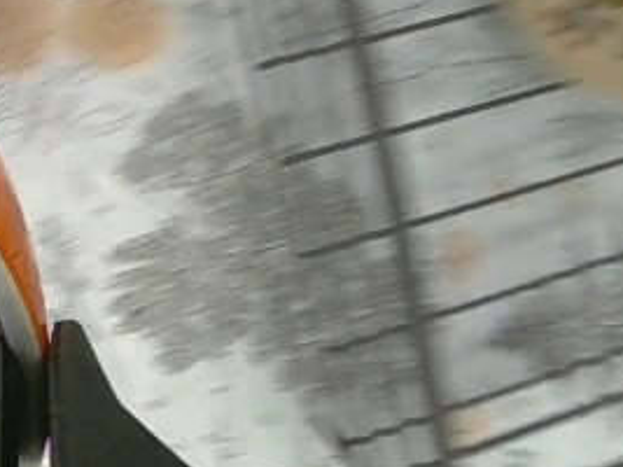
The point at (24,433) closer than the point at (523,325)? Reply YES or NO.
YES.
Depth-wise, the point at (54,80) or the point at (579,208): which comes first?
The point at (54,80).
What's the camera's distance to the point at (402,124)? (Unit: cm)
36.0 centimetres.
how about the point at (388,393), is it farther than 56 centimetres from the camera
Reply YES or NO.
NO.
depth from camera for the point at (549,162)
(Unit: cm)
38.6 centimetres.
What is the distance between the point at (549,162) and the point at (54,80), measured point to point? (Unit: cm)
18.0 centimetres.
